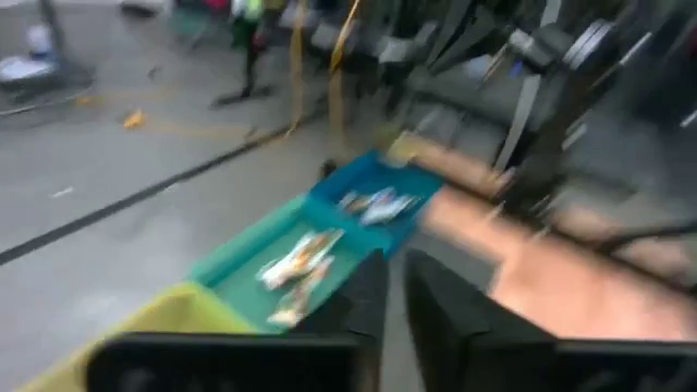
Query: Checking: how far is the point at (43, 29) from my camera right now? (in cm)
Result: 256.2 centimeters
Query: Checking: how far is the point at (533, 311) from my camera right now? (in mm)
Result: 592 millimeters
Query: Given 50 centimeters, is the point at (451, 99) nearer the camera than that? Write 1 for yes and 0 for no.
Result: 0
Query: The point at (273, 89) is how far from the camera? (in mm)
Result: 3249 millimeters
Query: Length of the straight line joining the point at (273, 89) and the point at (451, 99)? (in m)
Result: 2.501 meters
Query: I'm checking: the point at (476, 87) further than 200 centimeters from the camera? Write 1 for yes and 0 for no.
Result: 0
